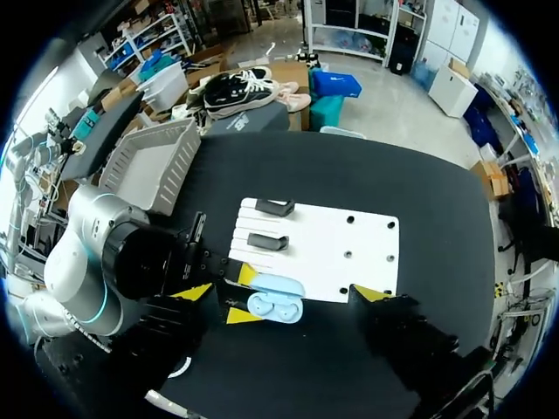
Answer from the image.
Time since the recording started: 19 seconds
Question: How far is the point at (394, 81) from me, looking through this camera? Give it in centimeters.
Answer: roughly 160.3 centimeters

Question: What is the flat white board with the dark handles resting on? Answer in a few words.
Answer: On the table

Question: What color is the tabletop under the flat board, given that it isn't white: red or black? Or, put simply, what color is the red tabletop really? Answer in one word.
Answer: Black

Question: How far is the case at pixel (273, 297) from where the picture was taken? Give it in centimeters.
Answer: roughly 15.2 centimeters

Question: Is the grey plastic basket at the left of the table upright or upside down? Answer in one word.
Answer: Upright

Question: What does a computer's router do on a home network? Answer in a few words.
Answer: Directs traffic between devices and the internet

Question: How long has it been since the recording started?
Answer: It has been 19 seconds since the recording started.

